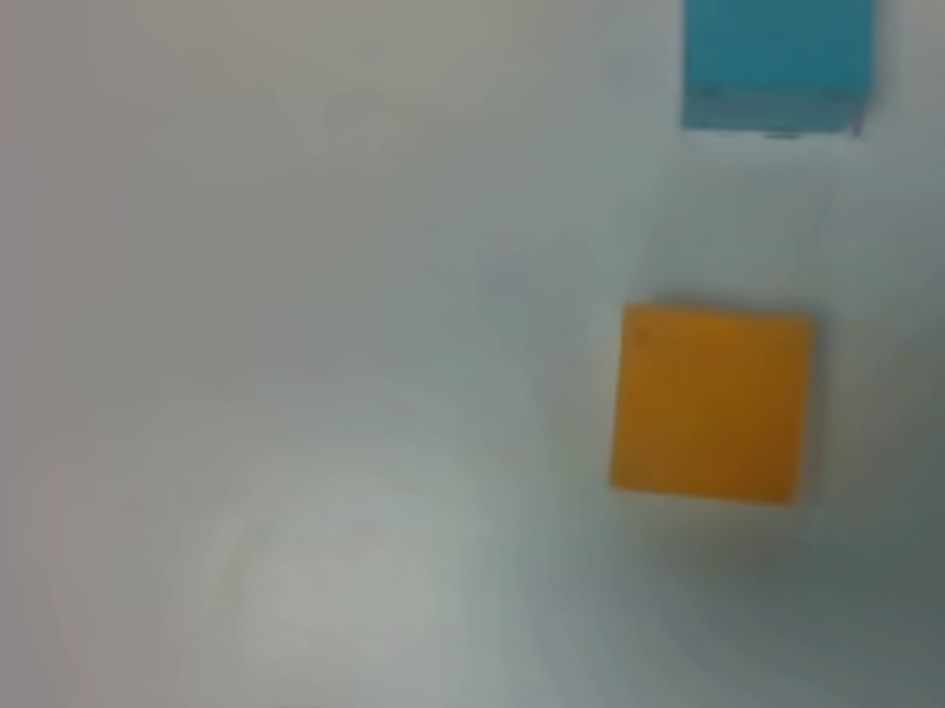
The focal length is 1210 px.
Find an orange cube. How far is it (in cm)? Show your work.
Location: (711, 409)
Edges: (617, 395), (805, 411)
Span in the image = √((805 - 617)² + (411 - 395)²) = 189 px
Actual span ≈ 4.0 cm
Distance from the camera = focal length × actual span / span in the image = 1210 × 4.0 / 189 = 25.6 cm
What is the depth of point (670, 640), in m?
0.30
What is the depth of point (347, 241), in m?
0.30
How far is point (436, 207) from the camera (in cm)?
29.8
